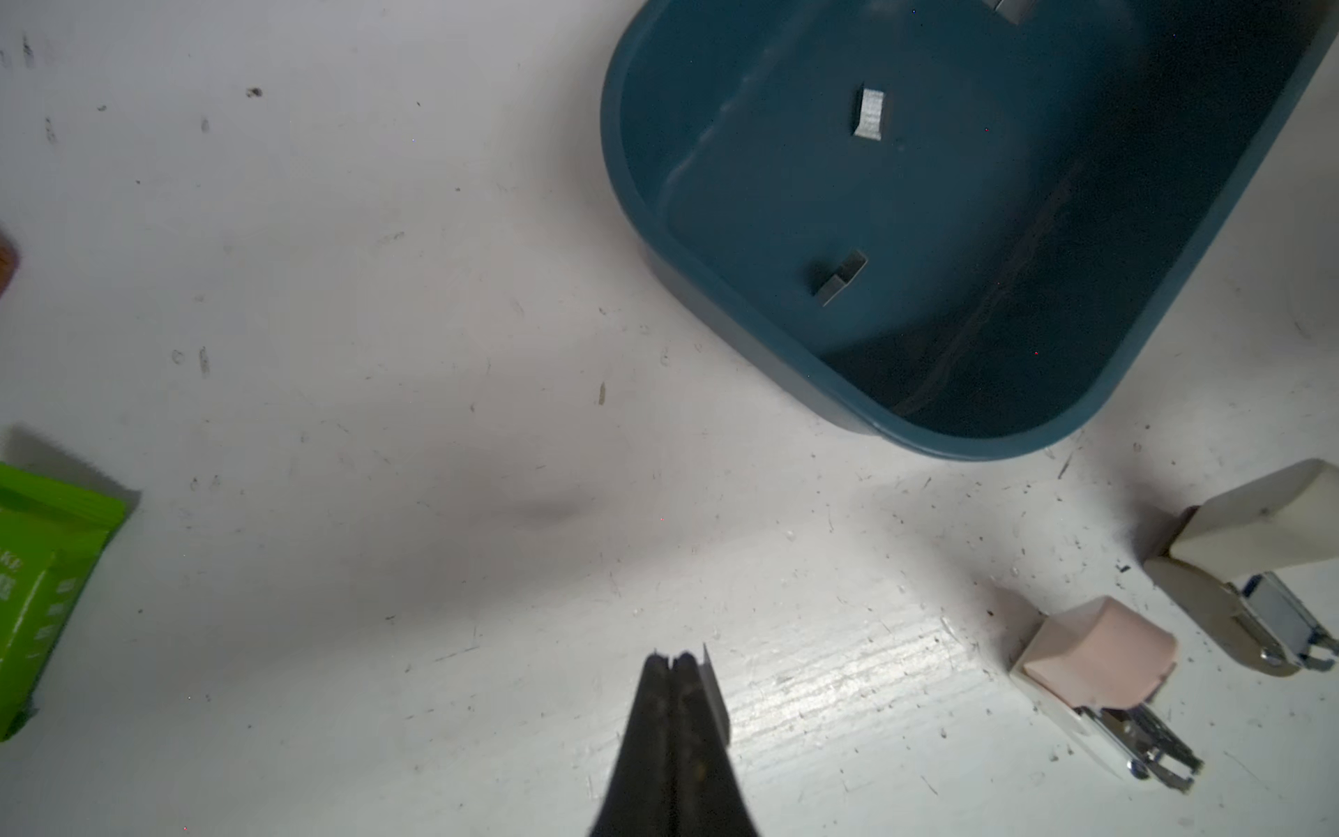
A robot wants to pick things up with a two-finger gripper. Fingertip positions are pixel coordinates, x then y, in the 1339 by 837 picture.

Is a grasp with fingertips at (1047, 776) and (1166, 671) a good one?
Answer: Yes

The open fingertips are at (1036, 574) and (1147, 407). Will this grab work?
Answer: No

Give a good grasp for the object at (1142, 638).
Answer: [[1010, 747], [1125, 550]]

